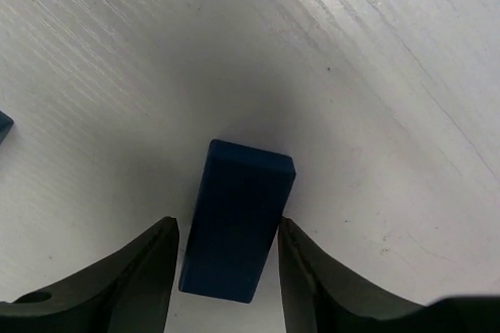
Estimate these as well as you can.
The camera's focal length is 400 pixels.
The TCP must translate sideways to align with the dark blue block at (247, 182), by 0.7 cm to the right.
